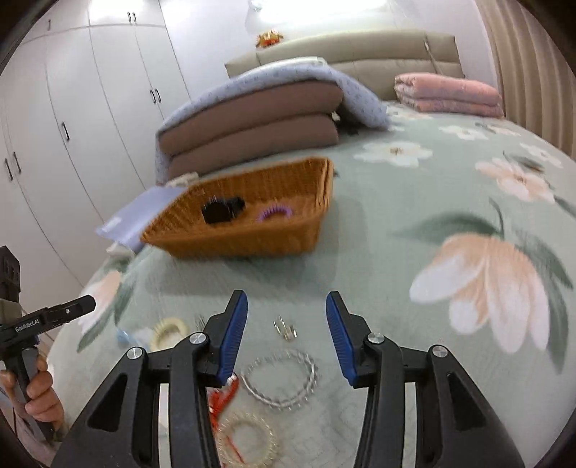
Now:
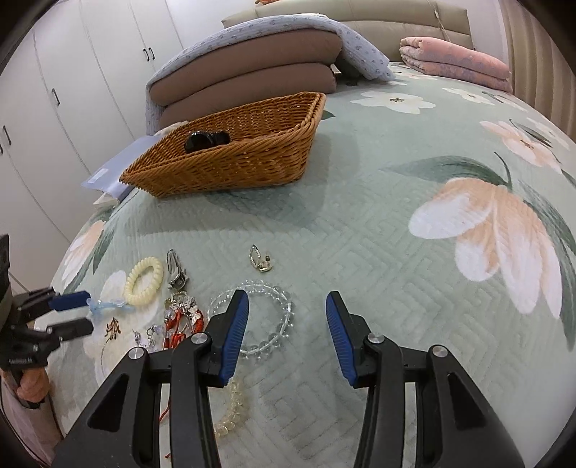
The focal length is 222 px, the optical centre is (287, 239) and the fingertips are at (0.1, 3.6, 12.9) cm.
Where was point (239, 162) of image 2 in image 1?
[260, 239]
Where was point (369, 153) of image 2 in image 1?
[374, 217]
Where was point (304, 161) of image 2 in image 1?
[316, 233]
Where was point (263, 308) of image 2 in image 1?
[290, 368]
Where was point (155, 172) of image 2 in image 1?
[177, 239]
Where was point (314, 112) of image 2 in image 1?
[324, 187]
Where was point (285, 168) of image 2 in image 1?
[300, 242]
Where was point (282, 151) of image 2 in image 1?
[298, 229]
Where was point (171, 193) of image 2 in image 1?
[191, 256]
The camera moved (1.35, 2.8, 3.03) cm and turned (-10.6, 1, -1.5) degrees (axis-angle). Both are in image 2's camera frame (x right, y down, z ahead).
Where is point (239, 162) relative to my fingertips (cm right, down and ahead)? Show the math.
In image 1: (260, 239)
Lens distortion: too large to triangulate
Depth by eye ~ 19.6 cm
Right of the camera ~ -4.5 cm
Down from the camera ~ -7.3 cm
Offset = (right, down, depth) - fingertips = (-4.5, -7.3, 19.6) - (0.1, 3.6, 12.9) = (-4.6, -10.9, 6.7) cm
Between the fingers? no
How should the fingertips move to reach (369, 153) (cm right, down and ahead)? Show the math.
In image 1: (374, 217)
Lens distortion: too large to triangulate
Depth by eye ~ 23.7 cm
Right of the camera ~ 9.8 cm
Down from the camera ~ -10.3 cm
Offset = (right, down, depth) - fingertips = (9.8, -10.3, 23.7) - (0.1, 3.6, 12.9) = (9.7, -13.9, 10.8) cm
Between the fingers? no
